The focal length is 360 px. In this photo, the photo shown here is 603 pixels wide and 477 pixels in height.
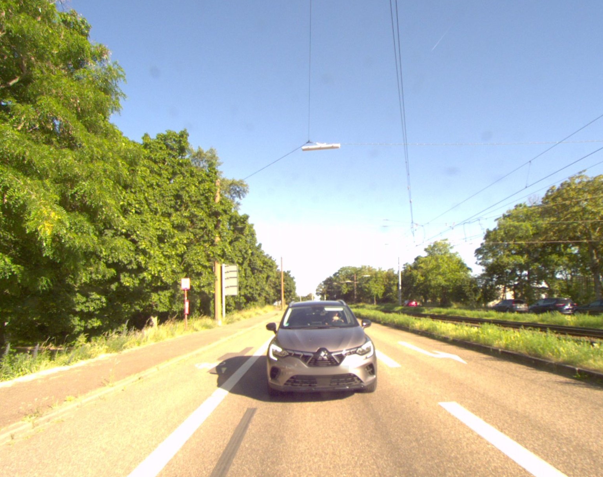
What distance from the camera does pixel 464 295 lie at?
62.0 meters

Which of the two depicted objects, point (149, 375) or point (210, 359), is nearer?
point (149, 375)

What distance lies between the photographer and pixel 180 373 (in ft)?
28.5

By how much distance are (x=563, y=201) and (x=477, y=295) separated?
30620mm

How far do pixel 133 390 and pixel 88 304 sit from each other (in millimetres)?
6479

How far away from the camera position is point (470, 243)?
27.1 m

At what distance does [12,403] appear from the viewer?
5.97 meters

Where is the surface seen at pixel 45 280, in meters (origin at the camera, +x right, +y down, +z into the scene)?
(-6.39, 1.08, 8.95)

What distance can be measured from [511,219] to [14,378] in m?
47.3

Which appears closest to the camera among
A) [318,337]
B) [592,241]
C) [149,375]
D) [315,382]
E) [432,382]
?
[315,382]

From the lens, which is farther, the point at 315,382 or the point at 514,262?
the point at 514,262

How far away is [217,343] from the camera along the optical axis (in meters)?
14.5

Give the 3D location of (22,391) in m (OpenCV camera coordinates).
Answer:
(-5.68, 3.09, 6.88)

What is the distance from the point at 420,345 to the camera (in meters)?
12.3

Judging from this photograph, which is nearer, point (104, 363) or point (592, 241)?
point (104, 363)

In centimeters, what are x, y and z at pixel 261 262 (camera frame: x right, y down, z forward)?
(-525, 326, 4712)

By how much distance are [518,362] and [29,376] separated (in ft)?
37.7

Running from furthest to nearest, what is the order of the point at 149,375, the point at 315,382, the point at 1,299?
the point at 1,299, the point at 149,375, the point at 315,382

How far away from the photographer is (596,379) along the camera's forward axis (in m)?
5.92

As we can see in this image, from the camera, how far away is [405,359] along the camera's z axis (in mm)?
9358

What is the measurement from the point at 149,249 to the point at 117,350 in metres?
3.59

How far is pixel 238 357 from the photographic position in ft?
35.7

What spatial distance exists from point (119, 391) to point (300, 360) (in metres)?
4.10
